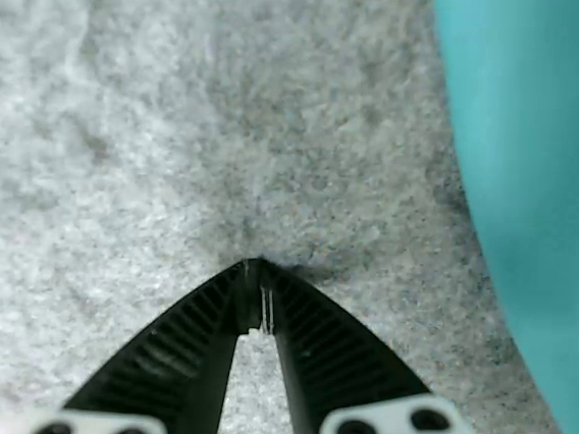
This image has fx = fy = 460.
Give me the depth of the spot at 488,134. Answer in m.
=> 0.109
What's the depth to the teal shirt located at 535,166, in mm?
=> 108
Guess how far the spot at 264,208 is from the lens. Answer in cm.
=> 12.8
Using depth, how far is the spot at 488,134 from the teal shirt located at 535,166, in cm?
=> 1.3
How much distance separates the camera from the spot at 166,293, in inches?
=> 5.6
